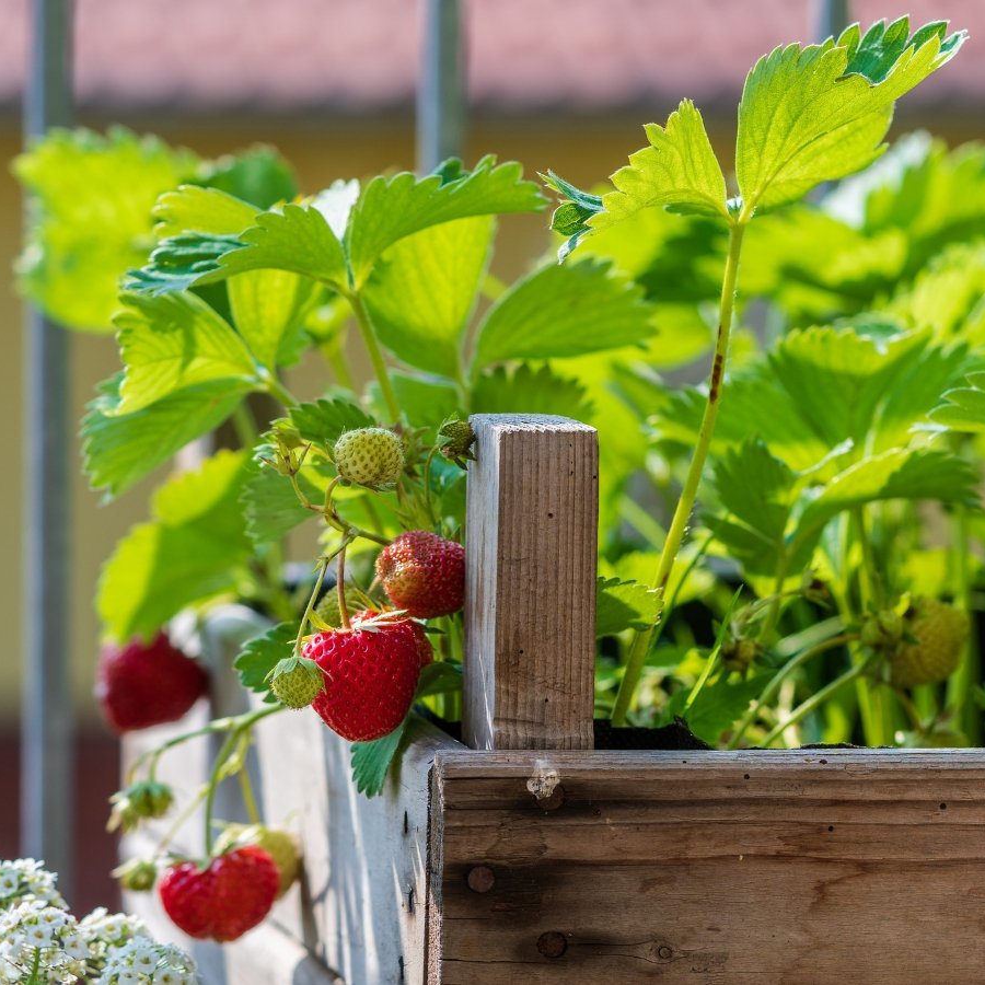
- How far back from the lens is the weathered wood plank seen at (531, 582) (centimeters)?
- 63.1 cm.
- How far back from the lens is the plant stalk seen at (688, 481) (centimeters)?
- 66.5 cm.
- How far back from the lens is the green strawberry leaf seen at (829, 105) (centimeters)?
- 64.4 cm.
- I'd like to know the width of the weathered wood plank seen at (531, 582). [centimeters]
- 3.1 cm.
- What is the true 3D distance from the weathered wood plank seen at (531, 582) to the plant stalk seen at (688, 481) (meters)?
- 0.056 m.
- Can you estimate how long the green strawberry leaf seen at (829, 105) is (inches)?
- 2.5 in.
